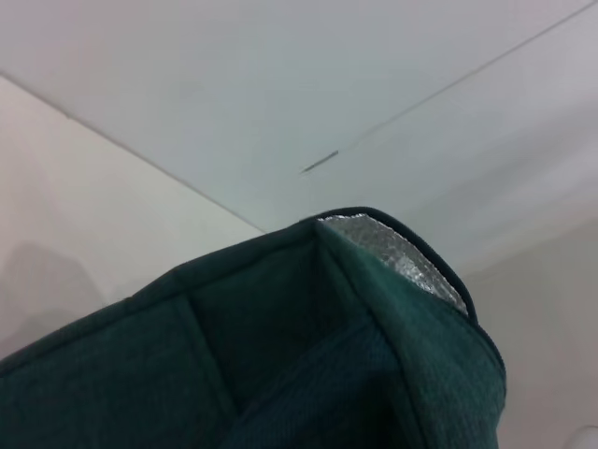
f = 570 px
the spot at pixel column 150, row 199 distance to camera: 494 millimetres.
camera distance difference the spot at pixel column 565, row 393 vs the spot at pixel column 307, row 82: 911 millimetres.
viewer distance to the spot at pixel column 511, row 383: 1435 millimetres.
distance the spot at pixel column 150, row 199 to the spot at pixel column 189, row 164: 69 millimetres.
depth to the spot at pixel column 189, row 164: 547 millimetres.
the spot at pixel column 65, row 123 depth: 422 millimetres.
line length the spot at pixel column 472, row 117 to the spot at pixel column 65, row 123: 452 millimetres.
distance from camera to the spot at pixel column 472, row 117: 668 millimetres.
